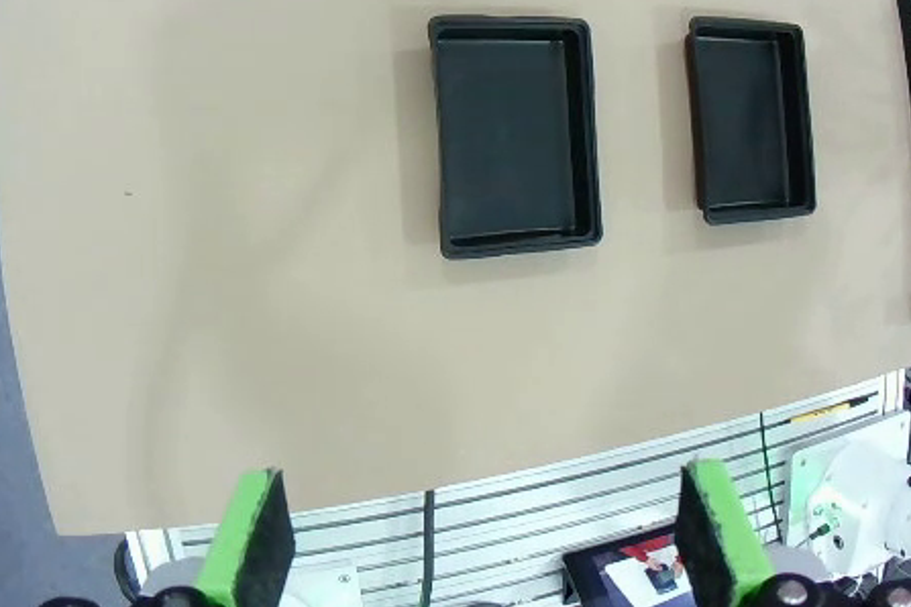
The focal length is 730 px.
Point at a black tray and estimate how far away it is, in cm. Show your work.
Location: (512, 78)
Edges: (508, 19), (521, 251)
Size in pixels = sqrt((521 - 508)^2 + (251 - 19)^2) = 232 px
Actual size ≈ 18.9 cm
Depth = focal length * actual size / size in pixels = 730 * 18.9 / 232 = 59.5 cm
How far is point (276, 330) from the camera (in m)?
0.56
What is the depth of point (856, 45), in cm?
71.9
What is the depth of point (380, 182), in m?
0.58
